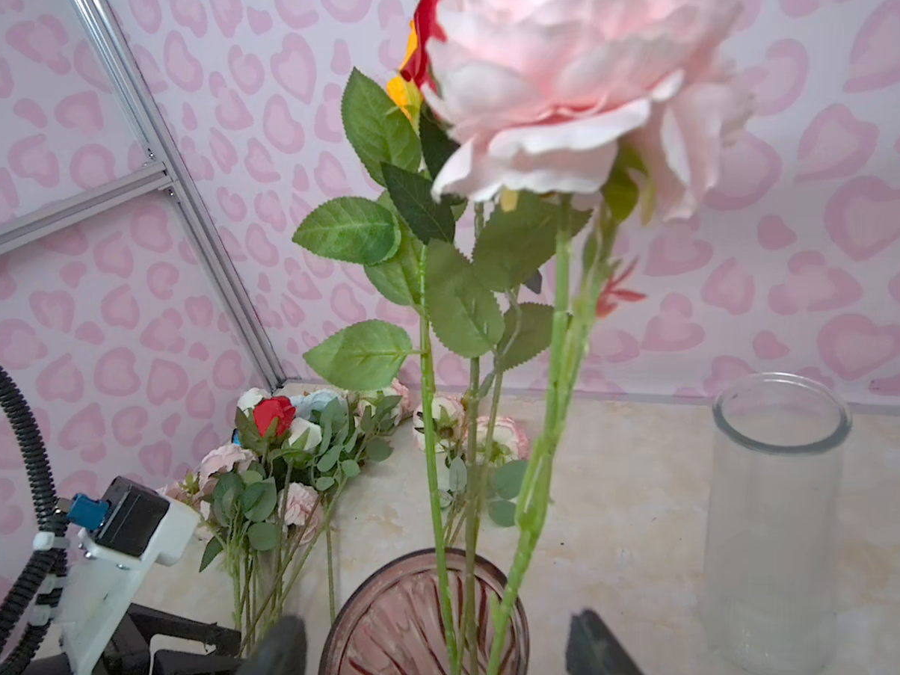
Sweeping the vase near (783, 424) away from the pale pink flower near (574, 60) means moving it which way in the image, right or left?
Right.
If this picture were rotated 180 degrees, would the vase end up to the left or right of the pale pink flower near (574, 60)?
Left.
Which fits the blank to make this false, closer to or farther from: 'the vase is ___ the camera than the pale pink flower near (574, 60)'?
Closer to.
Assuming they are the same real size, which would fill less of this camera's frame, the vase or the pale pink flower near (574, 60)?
The vase.
